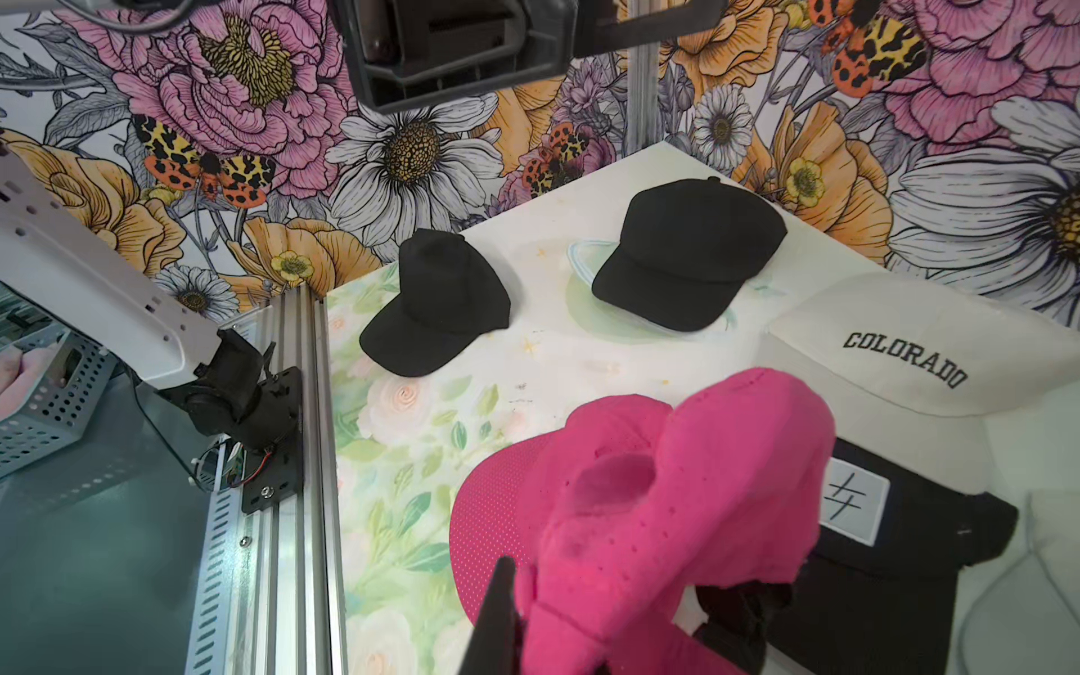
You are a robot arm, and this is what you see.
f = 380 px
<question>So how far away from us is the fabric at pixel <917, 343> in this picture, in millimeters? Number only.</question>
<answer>317</answer>
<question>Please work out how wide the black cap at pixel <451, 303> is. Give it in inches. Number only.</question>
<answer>6.0</answer>
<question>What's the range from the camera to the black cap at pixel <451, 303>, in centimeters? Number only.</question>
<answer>50.8</answer>
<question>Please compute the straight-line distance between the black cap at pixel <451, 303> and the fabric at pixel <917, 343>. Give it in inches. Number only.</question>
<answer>18.7</answer>
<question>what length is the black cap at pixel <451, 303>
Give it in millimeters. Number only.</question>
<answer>220</answer>
